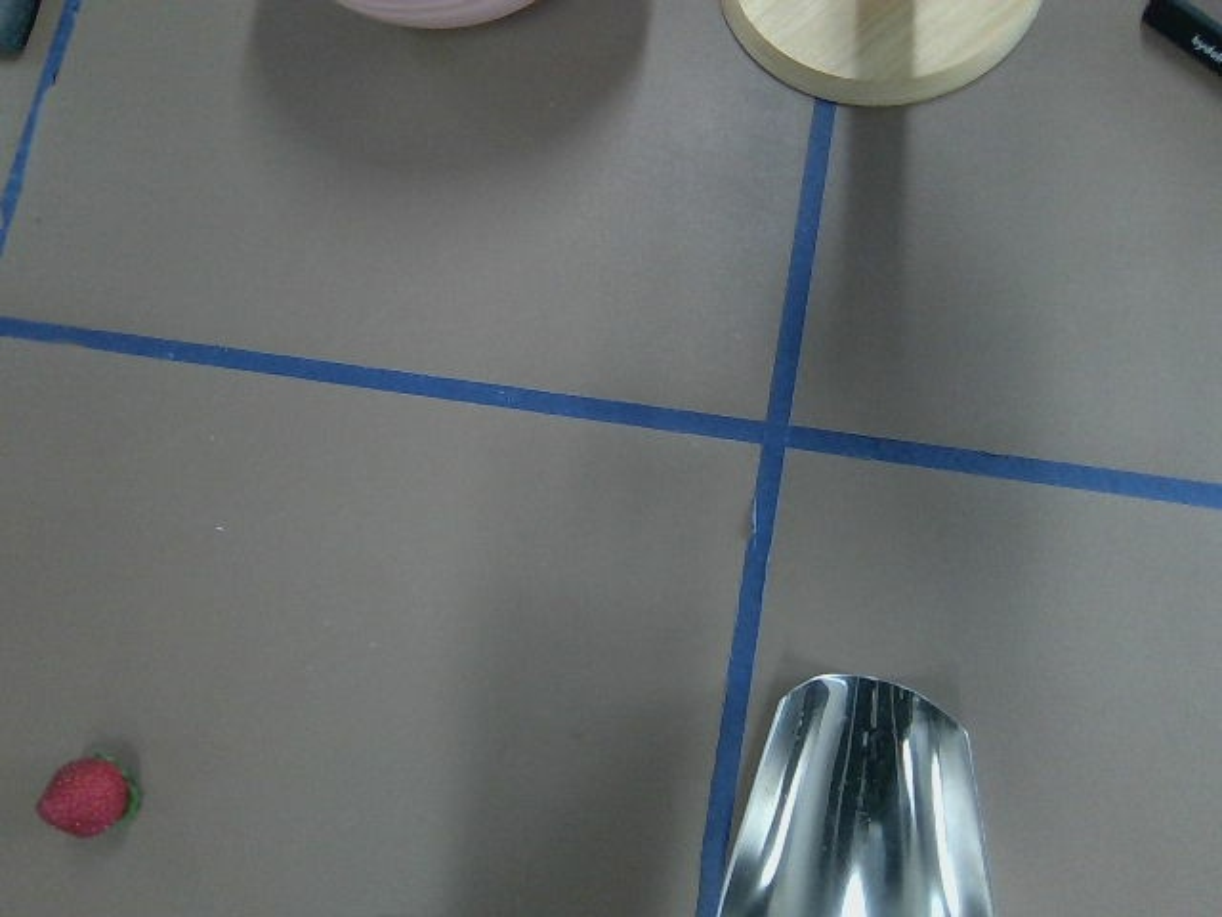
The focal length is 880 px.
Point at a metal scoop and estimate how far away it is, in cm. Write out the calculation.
Location: (863, 826)
Edge pixels: (751, 795), (974, 795)
Span in the image = 974 - 751 = 223 px
Physical span ≈ 8.4 cm
Depth = focal length · physical span / span in the image = 880 · 8.4 / 223 = 33.1 cm
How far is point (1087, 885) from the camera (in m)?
0.335
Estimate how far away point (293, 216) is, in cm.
43.0
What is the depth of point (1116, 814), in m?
0.339
